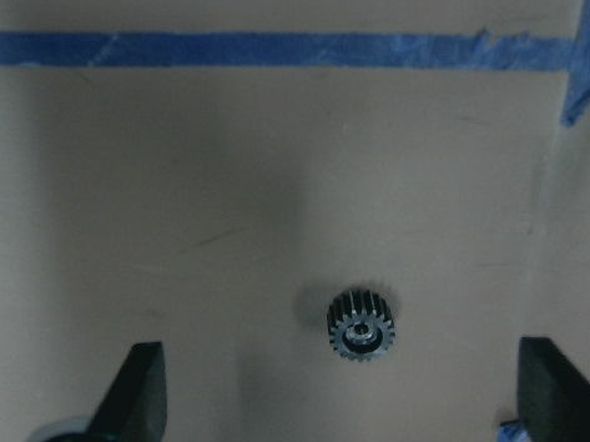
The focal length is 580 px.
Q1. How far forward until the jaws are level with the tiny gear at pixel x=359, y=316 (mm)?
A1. 27 millimetres.

